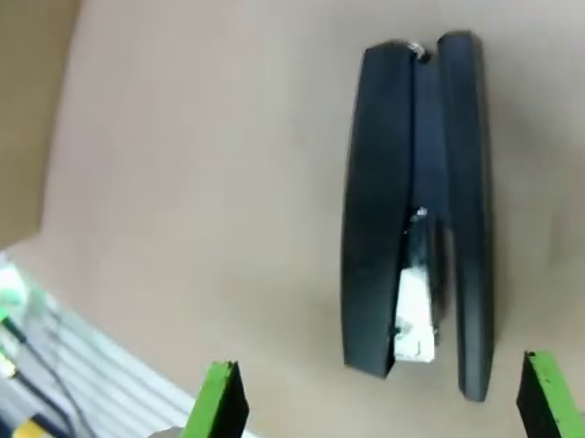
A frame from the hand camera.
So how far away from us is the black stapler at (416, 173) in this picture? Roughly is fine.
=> 15cm.
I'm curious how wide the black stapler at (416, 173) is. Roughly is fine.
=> 5cm.
